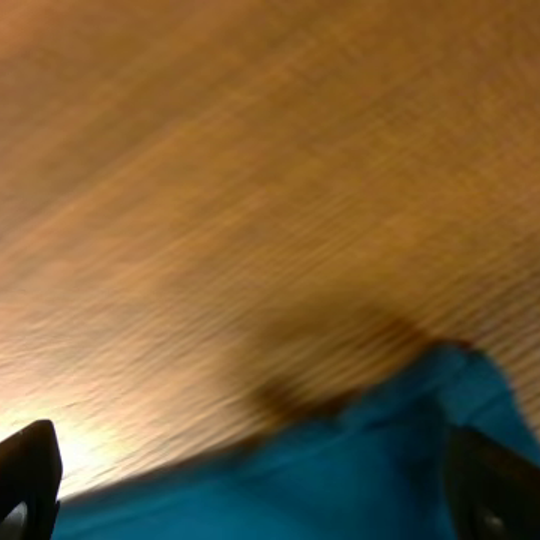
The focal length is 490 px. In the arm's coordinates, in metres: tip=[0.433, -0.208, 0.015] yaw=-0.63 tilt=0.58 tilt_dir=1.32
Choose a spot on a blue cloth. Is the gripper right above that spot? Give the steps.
Blue cloth: pixel (341, 480)
Going straight down, the gripper lands at: (287, 420)
Error right in the picture ≈ 0.014 m
Error up in the picture ≈ -0.014 m
Picture right, in the arm's axes = (cos(yaw), sin(yaw)) = (cos(-0.63), sin(-0.63)) = (0.808, -0.589)
Picture up, in the arm's axes = (-sin(yaw), cos(yaw)) = (0.589, 0.808)
Move = error right · picture right + error up · picture up = 0.014 · (0.808, -0.589) + (-0.014) · (0.589, 0.808) = (0.003, -0.020) m
Target = tip + move = (0.433, -0.208) + (0.003, -0.020) = (0.436, -0.228) m
Distance to move = √(0.003² + (-0.020)²) = 0.02022 m
Lined up (within 0.02 m)? 0.02022 ≥ 0.02, so no
